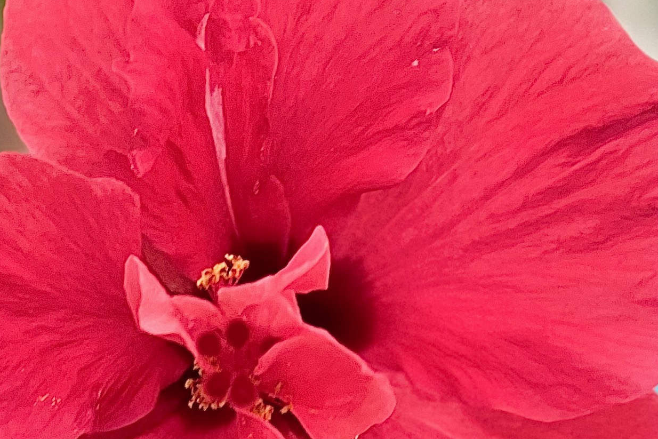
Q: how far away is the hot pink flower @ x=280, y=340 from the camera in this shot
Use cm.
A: Maybe 17.8 centimeters.
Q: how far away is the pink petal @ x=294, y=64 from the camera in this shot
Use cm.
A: Maybe 18.7 centimeters.
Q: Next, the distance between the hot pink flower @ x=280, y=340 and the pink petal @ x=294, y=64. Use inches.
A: The distance is about 1.4 inches.
